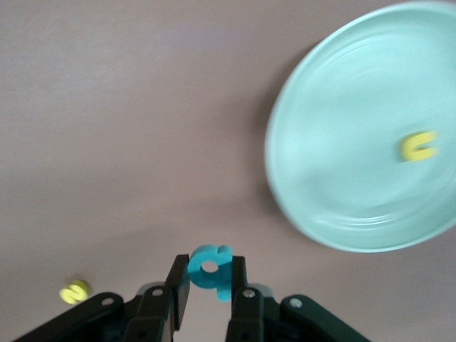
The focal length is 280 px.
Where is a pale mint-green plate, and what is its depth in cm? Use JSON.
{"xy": [361, 135], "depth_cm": 23.6}
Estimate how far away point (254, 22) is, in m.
0.209
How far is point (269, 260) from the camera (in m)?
0.279
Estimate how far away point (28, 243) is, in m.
0.268
